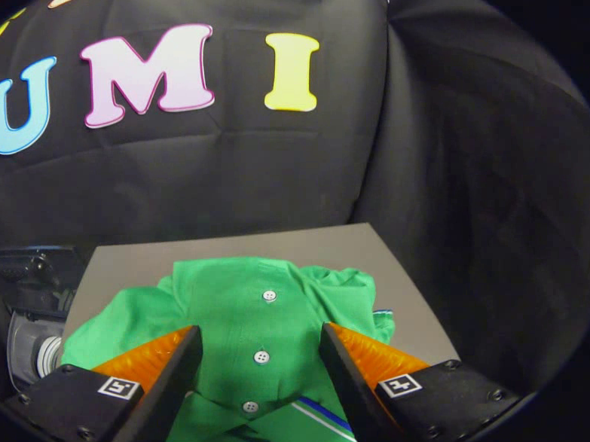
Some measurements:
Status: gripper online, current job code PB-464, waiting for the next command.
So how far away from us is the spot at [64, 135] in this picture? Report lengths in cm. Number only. 39.3
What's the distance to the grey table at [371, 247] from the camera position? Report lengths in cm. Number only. 29.6
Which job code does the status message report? Job code PB-464
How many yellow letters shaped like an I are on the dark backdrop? There is one.
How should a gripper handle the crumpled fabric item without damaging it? Pinch it gently, avoiding the buttons.
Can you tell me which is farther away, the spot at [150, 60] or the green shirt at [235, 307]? spot at [150, 60]
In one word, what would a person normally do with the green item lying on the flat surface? Wear
